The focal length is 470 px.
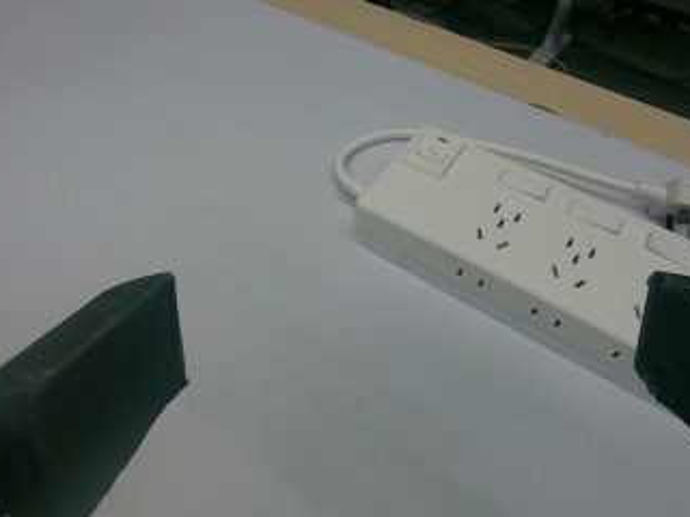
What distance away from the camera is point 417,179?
27.9 cm

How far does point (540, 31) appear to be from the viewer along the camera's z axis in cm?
159.6

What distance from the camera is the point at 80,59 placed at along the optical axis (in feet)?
1.278

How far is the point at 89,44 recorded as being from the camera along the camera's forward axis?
1.317ft

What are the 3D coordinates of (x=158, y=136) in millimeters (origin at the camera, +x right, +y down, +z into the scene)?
(-131, -86, 335)

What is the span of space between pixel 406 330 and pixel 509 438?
0.072m

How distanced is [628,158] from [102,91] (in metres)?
0.395

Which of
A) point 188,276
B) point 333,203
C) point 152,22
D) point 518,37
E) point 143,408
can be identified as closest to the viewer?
point 143,408

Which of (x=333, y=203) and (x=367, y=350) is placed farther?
(x=333, y=203)

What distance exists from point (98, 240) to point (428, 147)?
207mm

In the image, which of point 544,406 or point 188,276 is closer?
point 544,406

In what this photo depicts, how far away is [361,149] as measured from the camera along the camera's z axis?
1.073 ft

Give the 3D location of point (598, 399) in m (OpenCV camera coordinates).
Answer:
(0.126, 0.071, 0.228)

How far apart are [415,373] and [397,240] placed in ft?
0.251

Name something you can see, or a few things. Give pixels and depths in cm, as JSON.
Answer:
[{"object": "power strip", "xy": [555, 253], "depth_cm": 24.9}]

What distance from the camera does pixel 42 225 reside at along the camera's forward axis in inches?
11.35

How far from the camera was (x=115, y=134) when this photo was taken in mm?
336

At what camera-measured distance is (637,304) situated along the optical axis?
0.231m
